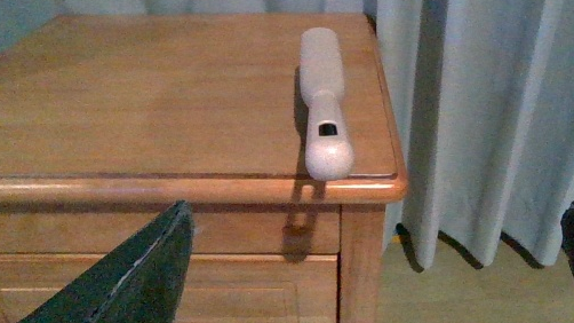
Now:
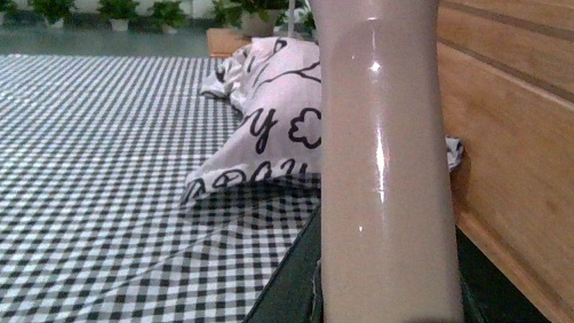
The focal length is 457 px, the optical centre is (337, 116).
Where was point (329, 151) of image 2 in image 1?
moved
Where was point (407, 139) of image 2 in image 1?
moved
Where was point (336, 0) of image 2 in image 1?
moved
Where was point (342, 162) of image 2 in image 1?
moved
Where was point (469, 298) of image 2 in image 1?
on the gripper
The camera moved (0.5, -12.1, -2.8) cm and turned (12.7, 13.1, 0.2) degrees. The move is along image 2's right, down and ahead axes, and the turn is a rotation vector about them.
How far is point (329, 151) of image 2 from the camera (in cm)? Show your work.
Match in image 1: it moved, so can't triangulate
Estimated depth ≈ 8.4 cm
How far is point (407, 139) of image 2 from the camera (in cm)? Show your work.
Match in image 1: it moved, so can't triangulate
Estimated depth ≈ 8.1 cm
